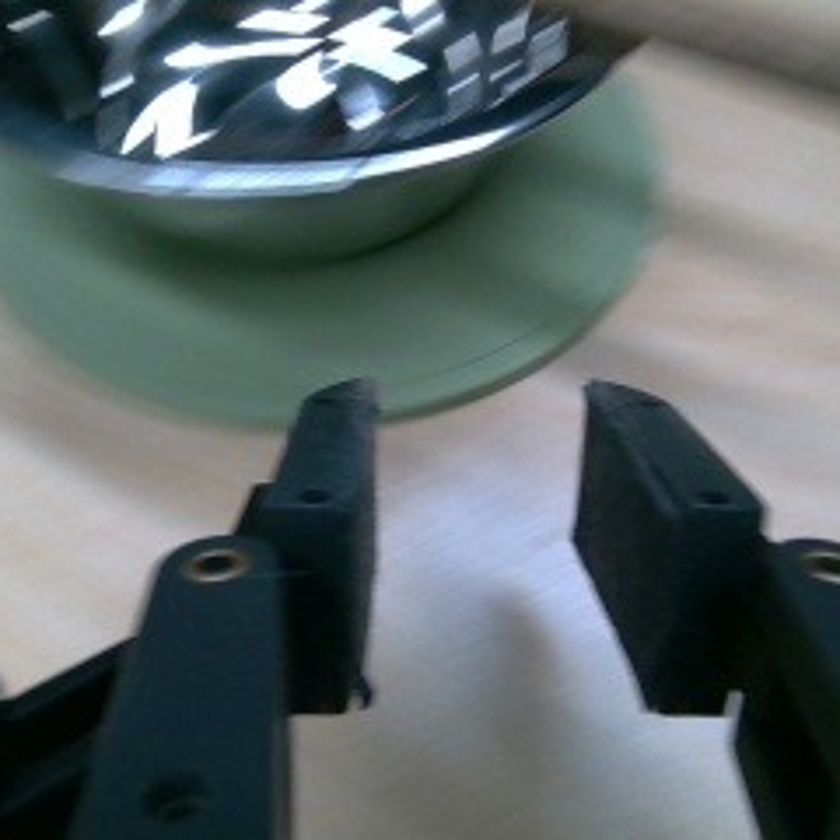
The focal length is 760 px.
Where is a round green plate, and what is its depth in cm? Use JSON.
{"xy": [215, 334], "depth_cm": 14.7}
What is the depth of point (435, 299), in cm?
15.3
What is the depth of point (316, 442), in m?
0.082
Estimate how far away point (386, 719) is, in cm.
11.6
